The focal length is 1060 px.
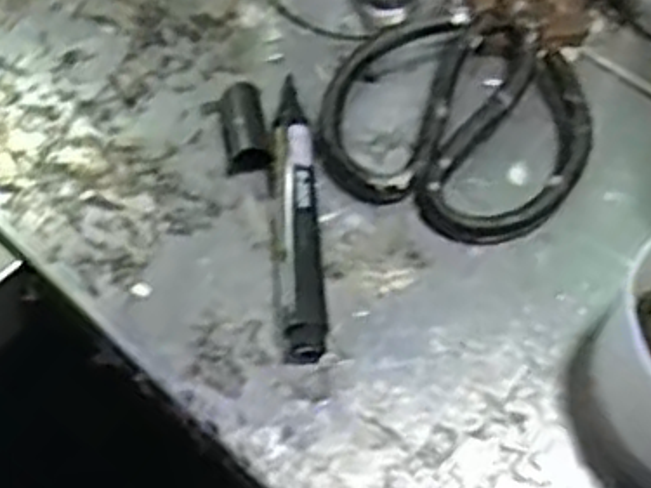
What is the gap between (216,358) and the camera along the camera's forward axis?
385 millimetres

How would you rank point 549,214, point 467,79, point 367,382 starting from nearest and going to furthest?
point 367,382
point 549,214
point 467,79

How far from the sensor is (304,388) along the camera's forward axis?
0.38 m

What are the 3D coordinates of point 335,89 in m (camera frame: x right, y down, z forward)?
(0.004, -0.065, 0.443)

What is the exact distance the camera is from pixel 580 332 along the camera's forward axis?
0.40 meters

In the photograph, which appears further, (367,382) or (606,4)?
(606,4)

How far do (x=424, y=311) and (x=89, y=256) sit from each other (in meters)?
0.13

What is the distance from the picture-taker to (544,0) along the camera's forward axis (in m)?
0.46

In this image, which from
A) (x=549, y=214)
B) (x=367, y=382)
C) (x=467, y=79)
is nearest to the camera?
(x=367, y=382)

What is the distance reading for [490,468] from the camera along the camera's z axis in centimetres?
36.8

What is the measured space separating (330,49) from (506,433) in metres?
0.19

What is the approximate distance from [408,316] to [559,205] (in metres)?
0.08

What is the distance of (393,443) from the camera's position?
14.61 inches

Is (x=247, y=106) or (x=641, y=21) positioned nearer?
(x=247, y=106)

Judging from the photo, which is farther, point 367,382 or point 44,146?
point 44,146

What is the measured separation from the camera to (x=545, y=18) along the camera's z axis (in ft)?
1.51

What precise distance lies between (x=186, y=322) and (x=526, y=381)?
0.12 metres

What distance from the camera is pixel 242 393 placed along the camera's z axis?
37.8 centimetres

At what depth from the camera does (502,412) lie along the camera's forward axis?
379 millimetres

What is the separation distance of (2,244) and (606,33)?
0.28 meters

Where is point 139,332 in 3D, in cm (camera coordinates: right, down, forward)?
(-6.8, 3.3, 38.9)

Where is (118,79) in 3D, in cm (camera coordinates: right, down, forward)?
(-8.9, -7.1, 45.4)

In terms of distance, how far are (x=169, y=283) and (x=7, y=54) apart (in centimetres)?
14.1
